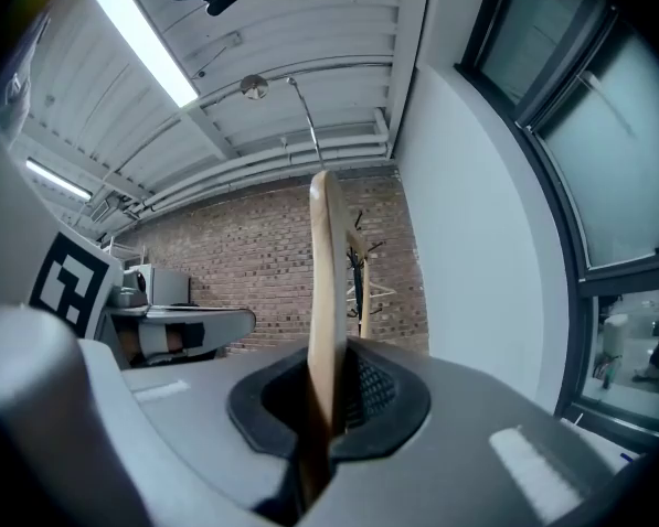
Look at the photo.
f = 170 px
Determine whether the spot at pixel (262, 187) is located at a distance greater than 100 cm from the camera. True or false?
True
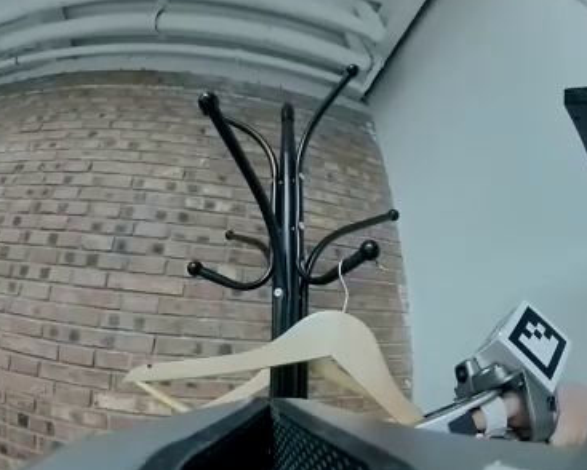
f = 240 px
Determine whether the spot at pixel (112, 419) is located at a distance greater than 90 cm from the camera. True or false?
False
